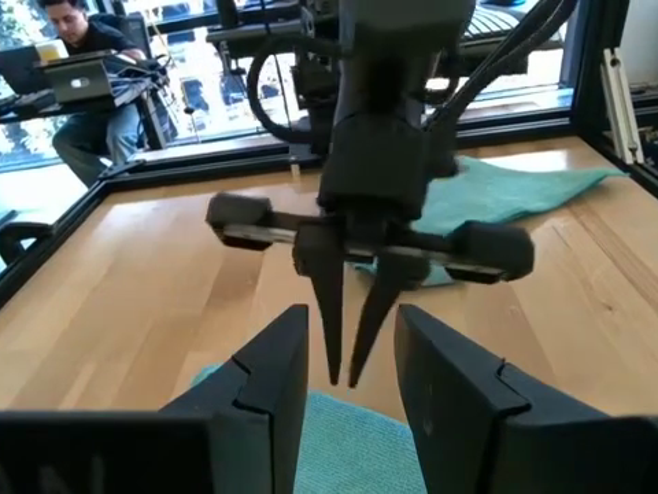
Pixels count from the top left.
point <642, 424> camera depth: 3.7 cm
point <288, 409> camera depth: 7.6 cm
point <576, 395> camera depth: 29.6 cm
point <214, 115> camera depth: 313.7 cm
point <180, 472> camera depth: 3.5 cm
point <516, 358> camera depth: 32.8 cm
point <141, 384> distance from lens: 35.1 cm
Euclidean distance point <180, 472> to point <288, 409>: 4.2 cm
